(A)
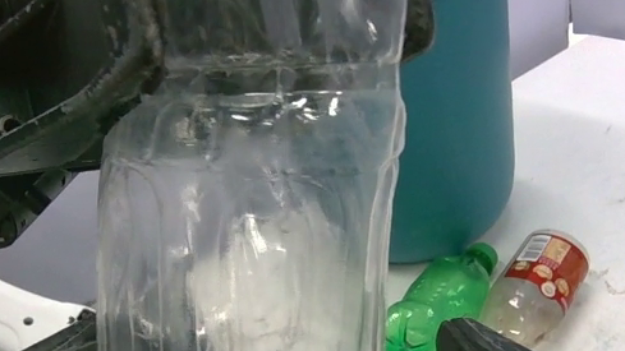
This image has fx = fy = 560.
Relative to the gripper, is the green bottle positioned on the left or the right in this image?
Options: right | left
right
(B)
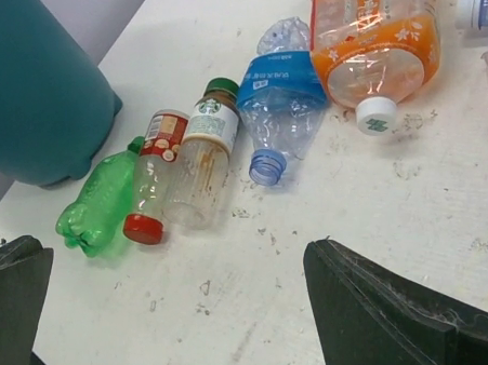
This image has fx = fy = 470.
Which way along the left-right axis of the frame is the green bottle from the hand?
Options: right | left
left
